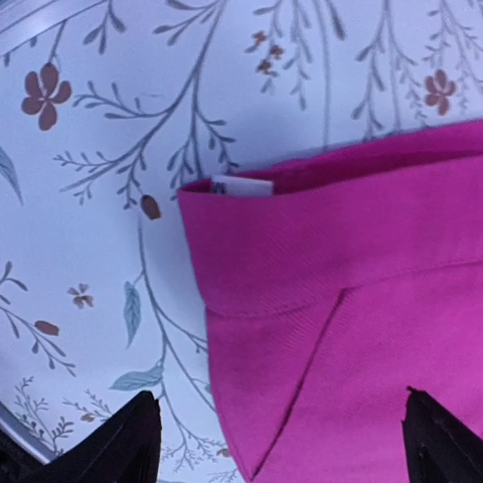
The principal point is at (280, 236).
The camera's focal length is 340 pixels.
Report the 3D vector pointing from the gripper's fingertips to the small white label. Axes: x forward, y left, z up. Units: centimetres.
(0.0, 1.6, 6.6)
